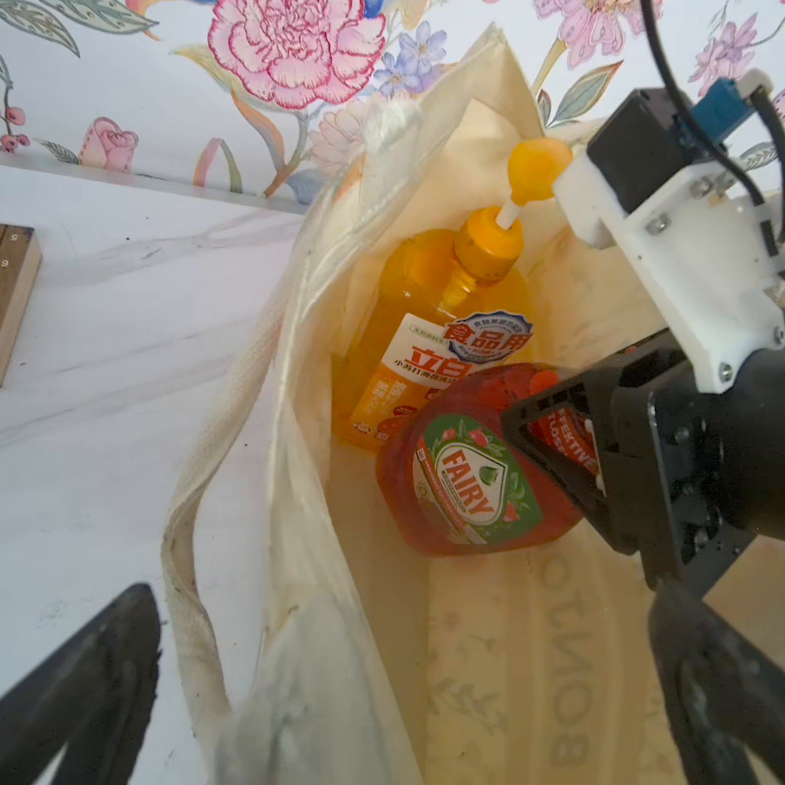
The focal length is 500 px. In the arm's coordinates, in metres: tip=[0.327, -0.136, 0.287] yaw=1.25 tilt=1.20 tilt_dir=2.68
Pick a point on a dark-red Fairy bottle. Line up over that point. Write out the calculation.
Dark-red Fairy bottle: at (473, 489)
Where the gripper would land: (242, 727)
Gap right in the picture ≈ 0.084 m
Gap up in the picture ≈ 0.089 m
Picture right, in the arm's axes = (cos(yaw), sin(yaw)) = (cos(1.25), sin(1.25)) = (0.315, 0.949)
Picture up, in the arm's axes = (-sin(yaw), cos(yaw)) = (-0.949, 0.315)
Move = gap right × picture right + gap up × picture up = 0.084 × (0.315, 0.949) + 0.089 × (-0.949, 0.315) = (-0.058, 0.108) m
Goal = tip + move = (0.327, -0.136) + (-0.058, 0.108) = (0.269, -0.028) m
Distance to move = √((-0.058)² + 0.108²) = 0.123 m
Lined up before the move (within 0.02 m)? 0.123 ≥ 0.02, so no
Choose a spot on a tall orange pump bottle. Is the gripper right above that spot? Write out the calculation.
Tall orange pump bottle: at (417, 342)
Where the gripper would land: (242, 727)
Gap right in the picture ≈ 0.050 m
Gap up in the picture ≈ 0.165 m
Picture right, in the arm's axes = (cos(yaw), sin(yaw)) = (cos(1.25), sin(1.25)) = (0.315, 0.949)
Picture up, in the arm's axes = (-sin(yaw), cos(yaw)) = (-0.949, 0.315)
Move = gap right × picture right + gap up × picture up = 0.050 × (0.315, 0.949) + 0.165 × (-0.949, 0.315) = (-0.141, 0.099) m
Goal = tip + move = (0.327, -0.136) + (-0.141, 0.099) = (0.186, -0.037) m
Distance to move = √((-0.141)² + 0.099²) = 0.172 m
Lined up (within 0.02 m)? 0.172 ≥ 0.02, so no
